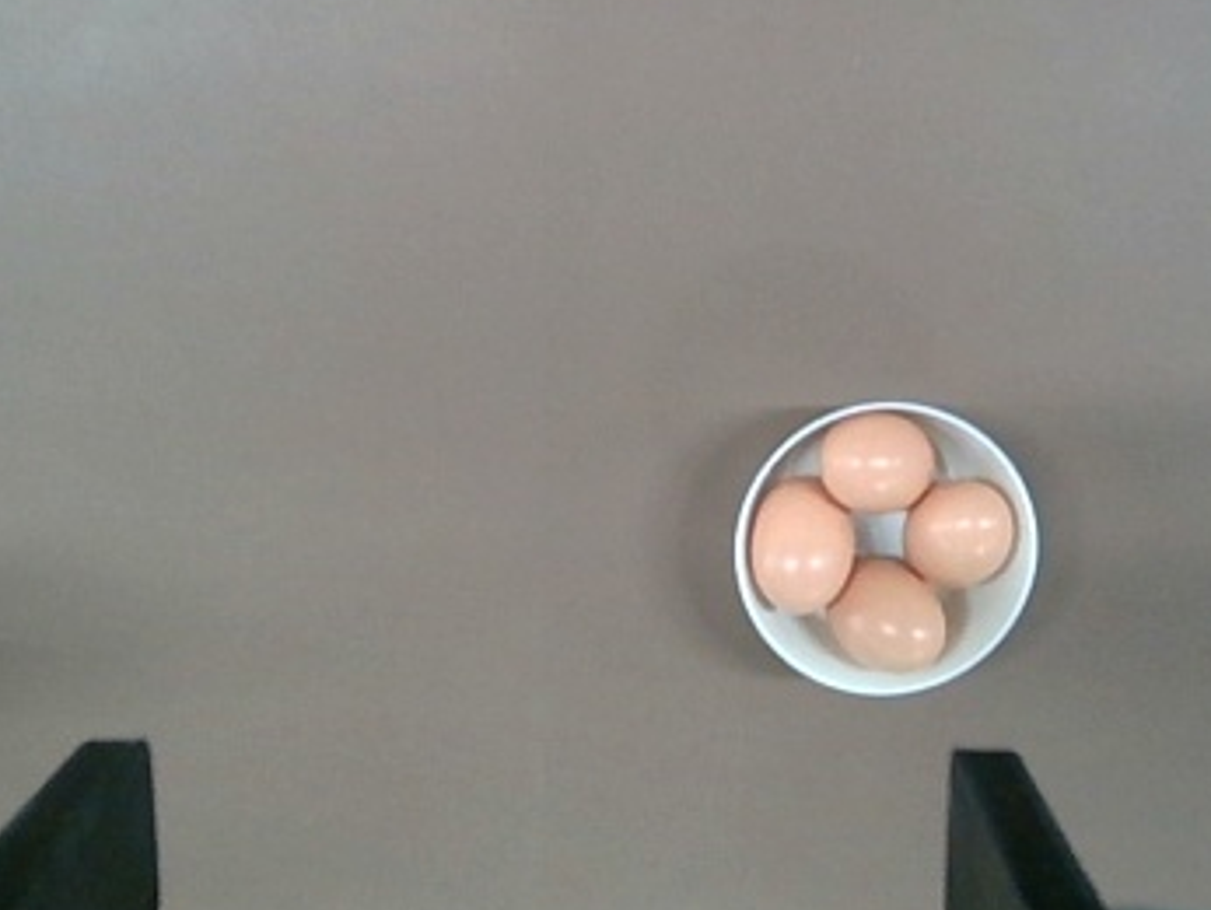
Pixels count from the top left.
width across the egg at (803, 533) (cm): 4
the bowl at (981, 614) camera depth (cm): 54
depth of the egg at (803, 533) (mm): 529
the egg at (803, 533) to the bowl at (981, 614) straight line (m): 0.08
